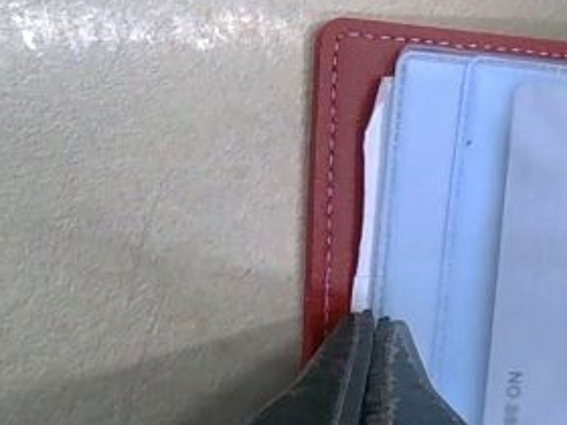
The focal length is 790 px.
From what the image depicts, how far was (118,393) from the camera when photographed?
13.4 centimetres

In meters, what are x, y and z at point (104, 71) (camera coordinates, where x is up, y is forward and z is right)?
(0.022, 0.128, -0.027)

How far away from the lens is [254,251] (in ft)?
0.468

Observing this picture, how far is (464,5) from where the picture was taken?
15.9 cm

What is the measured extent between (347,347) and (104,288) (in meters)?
0.040

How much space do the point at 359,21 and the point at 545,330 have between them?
0.070 meters

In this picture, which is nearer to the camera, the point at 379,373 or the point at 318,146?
the point at 379,373

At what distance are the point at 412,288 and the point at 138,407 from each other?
2.07 inches

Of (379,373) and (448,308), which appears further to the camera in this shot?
(448,308)

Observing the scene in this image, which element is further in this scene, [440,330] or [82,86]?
[440,330]

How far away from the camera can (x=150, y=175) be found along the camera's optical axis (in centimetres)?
13.3

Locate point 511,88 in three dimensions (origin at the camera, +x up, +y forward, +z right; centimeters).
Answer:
(2.4, 14.5, 4.3)

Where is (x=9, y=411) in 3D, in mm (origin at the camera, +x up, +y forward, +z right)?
(-30, 127, -41)

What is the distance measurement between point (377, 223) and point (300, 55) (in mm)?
33

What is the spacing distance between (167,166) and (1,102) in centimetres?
2.6

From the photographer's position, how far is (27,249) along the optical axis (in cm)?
12.5

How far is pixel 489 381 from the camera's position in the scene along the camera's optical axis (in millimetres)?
154

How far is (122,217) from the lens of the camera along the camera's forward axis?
131 millimetres

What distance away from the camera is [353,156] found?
0.144 m

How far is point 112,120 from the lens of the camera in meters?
0.129
